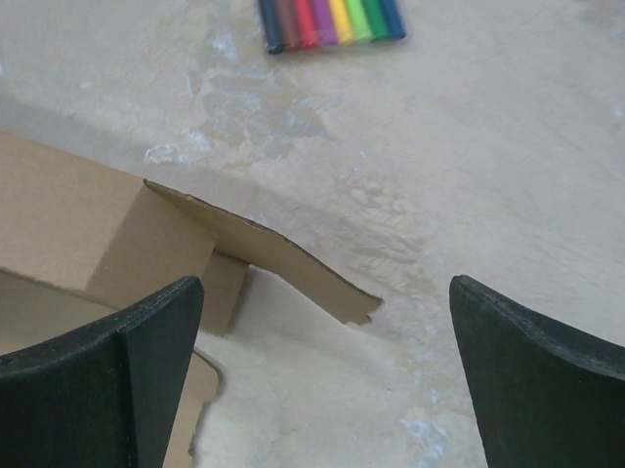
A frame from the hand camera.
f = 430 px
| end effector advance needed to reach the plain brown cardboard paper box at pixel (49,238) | 14 mm |
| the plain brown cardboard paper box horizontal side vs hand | left |
